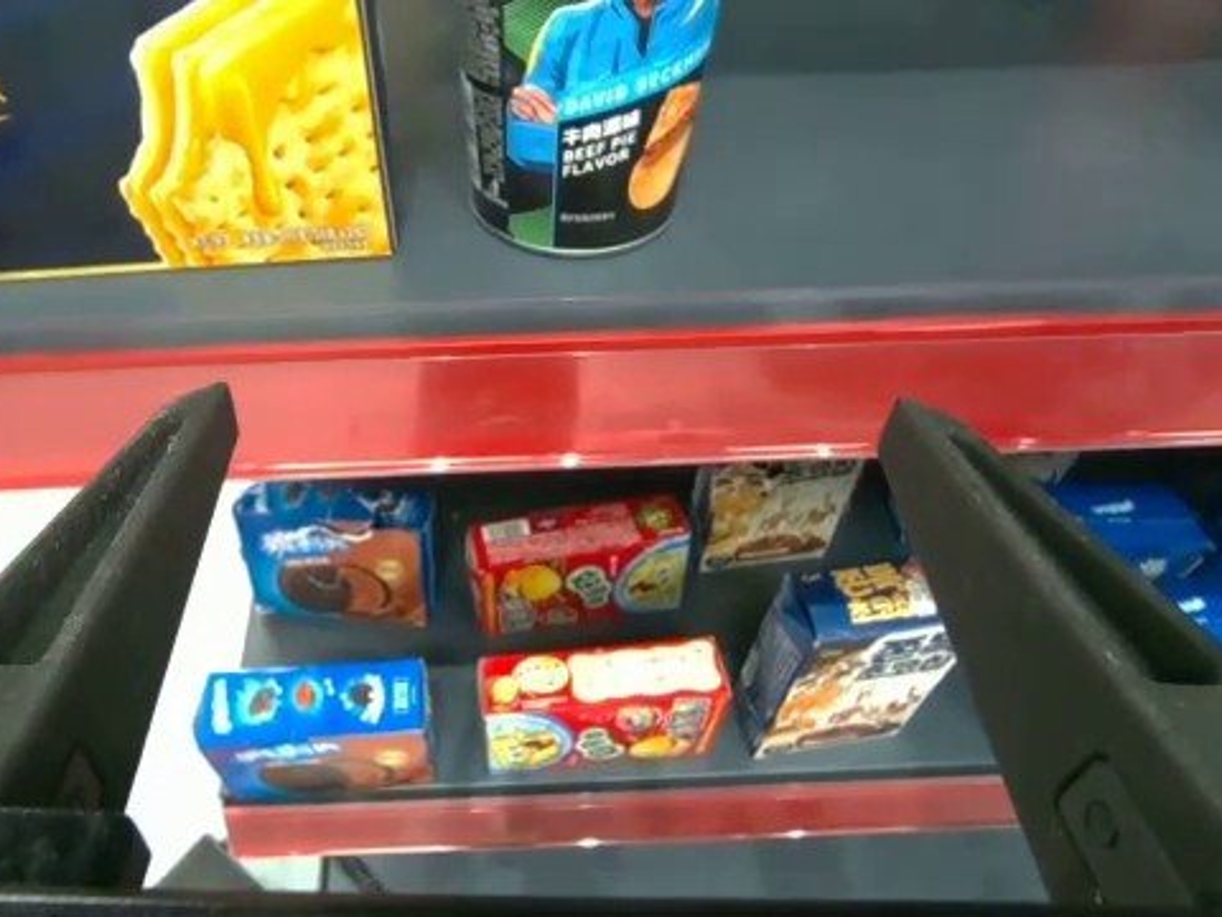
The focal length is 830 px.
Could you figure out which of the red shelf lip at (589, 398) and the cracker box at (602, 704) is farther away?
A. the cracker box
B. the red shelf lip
A. the cracker box
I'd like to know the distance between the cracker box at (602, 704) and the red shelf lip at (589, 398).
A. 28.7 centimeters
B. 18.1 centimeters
A. 28.7 centimeters
